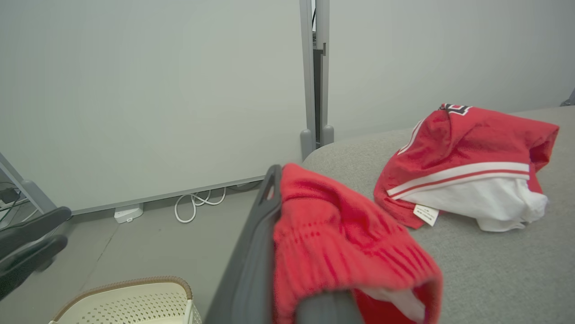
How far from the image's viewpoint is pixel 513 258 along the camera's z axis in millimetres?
207

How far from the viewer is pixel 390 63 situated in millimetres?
660

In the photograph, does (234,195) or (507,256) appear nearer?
(507,256)

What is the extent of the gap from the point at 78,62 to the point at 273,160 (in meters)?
0.604

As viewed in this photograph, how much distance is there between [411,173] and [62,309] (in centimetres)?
68.7

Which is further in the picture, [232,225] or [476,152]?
[232,225]

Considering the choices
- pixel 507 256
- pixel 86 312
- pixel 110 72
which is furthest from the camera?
pixel 110 72

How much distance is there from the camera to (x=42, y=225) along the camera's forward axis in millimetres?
143

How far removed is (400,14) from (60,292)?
1260 mm

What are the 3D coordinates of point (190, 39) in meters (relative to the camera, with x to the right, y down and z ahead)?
(-0.241, -0.307, 0.552)

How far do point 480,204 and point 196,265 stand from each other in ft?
2.252

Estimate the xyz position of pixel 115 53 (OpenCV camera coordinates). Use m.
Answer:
(-0.430, -0.271, 0.539)

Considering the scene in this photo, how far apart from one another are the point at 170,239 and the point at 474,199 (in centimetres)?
81.2

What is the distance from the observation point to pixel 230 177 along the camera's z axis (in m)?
0.811

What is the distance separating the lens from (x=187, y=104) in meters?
0.640

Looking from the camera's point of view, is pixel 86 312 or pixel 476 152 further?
pixel 86 312

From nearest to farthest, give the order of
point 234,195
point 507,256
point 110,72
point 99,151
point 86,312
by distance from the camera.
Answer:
1. point 507,256
2. point 86,312
3. point 110,72
4. point 99,151
5. point 234,195

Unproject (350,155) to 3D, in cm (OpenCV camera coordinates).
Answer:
(12.1, -1.1, 41.2)

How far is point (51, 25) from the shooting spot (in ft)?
1.578

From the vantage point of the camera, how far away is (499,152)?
8.64 inches

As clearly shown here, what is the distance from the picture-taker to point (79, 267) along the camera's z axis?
0.676 metres

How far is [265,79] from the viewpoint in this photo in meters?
0.637

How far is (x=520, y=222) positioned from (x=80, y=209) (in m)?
1.164
